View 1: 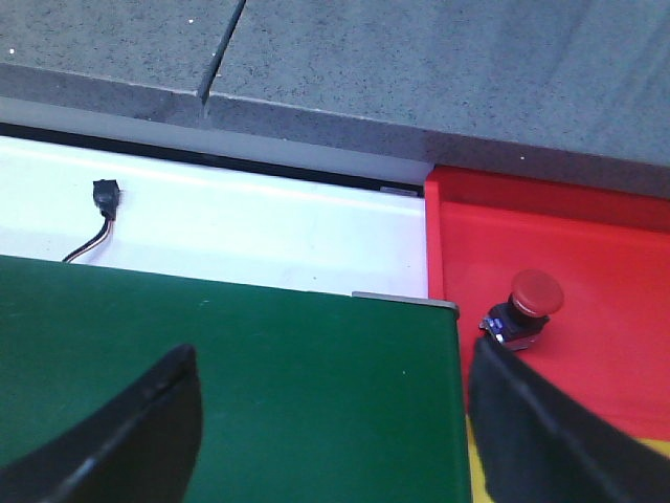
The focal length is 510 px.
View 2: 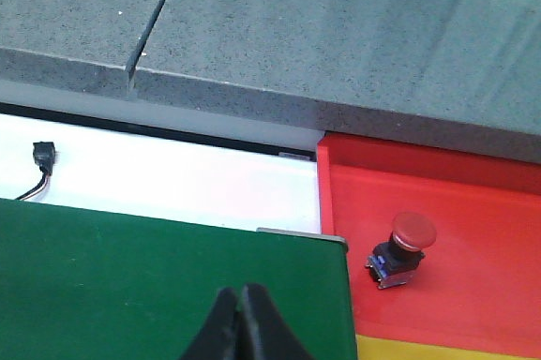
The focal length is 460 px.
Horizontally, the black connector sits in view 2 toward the left.
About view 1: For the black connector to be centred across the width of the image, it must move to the right.
